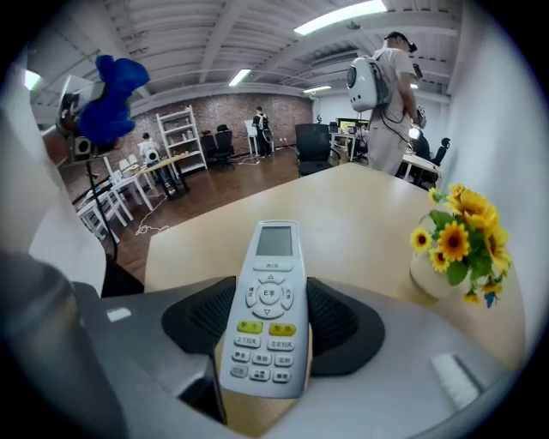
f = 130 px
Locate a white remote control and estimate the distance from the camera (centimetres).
(268, 313), 7.4 centimeters
